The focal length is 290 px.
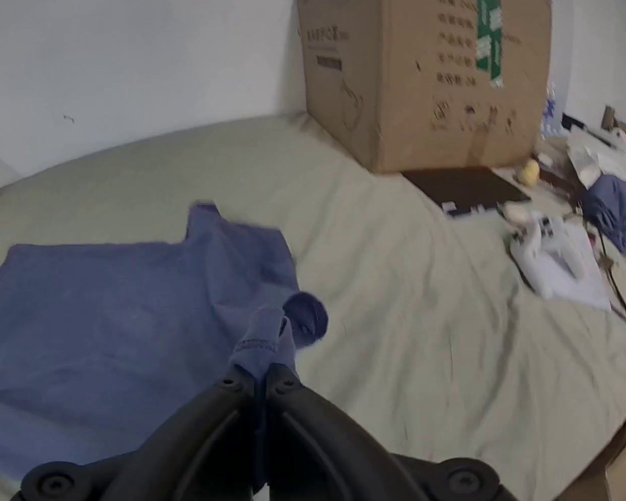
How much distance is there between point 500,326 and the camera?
296mm

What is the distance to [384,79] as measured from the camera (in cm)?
46.3

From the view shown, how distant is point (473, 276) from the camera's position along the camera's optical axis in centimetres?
35.9

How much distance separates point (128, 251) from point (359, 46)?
0.578 metres

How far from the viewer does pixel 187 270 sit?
342 millimetres

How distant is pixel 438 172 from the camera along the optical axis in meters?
0.600

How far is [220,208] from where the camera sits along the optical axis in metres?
0.477

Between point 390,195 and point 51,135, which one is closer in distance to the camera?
point 390,195

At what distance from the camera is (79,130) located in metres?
0.785

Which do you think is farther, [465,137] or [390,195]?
[465,137]

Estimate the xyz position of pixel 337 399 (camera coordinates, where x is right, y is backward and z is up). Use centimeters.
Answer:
(2.6, -23.9, -13.3)

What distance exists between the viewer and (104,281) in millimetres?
320

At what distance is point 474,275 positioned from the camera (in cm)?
36.1

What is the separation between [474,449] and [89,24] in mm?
1355

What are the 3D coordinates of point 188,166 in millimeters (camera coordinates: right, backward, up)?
(-298, -635, 208)

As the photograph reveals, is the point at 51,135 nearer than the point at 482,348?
No

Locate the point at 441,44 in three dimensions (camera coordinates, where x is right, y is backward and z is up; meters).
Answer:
(0.265, -0.429, 0.381)

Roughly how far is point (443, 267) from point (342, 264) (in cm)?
14.0

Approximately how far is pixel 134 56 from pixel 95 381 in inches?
40.56

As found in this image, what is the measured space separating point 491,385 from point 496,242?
253mm

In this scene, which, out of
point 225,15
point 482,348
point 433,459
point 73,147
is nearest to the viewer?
point 433,459

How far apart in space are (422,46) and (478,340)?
0.487 meters

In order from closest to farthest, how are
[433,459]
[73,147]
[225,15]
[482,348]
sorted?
1. [433,459]
2. [482,348]
3. [225,15]
4. [73,147]
